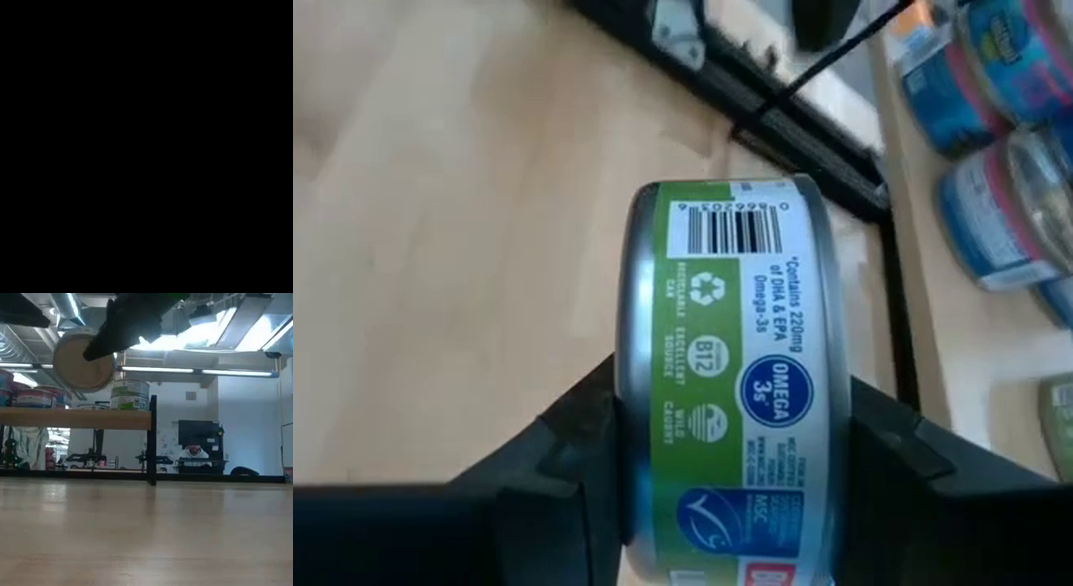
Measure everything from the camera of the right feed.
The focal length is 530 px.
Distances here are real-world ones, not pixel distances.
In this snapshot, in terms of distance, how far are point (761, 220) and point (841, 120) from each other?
21.59 inches

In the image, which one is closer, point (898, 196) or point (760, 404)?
point (760, 404)

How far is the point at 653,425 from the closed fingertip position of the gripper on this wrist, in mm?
30

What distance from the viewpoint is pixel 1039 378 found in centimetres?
32.6

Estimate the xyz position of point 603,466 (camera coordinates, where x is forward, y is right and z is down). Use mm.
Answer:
(71, -11, 23)

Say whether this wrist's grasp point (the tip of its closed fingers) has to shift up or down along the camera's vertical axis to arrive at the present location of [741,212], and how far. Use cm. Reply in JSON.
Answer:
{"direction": "up", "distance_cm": 3.3}

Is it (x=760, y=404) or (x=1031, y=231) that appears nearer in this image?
(x=760, y=404)

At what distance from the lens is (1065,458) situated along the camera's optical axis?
0.932 feet

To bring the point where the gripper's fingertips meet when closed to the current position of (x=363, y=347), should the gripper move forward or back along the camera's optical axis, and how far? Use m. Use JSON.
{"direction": "forward", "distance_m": 0.117}

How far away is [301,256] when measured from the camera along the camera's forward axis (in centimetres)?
22.2

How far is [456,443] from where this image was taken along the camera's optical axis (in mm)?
239

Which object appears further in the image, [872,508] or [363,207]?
[363,207]

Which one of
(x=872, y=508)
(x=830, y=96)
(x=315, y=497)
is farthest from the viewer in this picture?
(x=830, y=96)

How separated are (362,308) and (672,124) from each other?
0.271 m

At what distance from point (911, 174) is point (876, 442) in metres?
0.275

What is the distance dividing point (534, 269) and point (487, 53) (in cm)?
14.6

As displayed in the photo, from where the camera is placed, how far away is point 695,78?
1.436ft

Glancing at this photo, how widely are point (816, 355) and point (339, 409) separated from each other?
0.216 meters

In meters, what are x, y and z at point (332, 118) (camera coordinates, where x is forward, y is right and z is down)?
(0.249, -0.173, -0.086)

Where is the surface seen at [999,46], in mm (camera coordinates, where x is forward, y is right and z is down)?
(300, 174, -136)

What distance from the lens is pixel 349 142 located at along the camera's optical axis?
0.250 m

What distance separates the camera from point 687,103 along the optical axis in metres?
0.438

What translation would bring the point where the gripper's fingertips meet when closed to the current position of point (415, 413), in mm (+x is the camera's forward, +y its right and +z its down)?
(122, -125, 36)

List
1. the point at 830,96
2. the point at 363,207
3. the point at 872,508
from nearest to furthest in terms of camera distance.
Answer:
the point at 872,508 < the point at 363,207 < the point at 830,96

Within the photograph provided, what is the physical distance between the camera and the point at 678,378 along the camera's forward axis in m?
0.081

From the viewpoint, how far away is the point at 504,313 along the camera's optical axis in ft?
0.906

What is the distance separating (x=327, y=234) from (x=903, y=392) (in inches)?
18.46
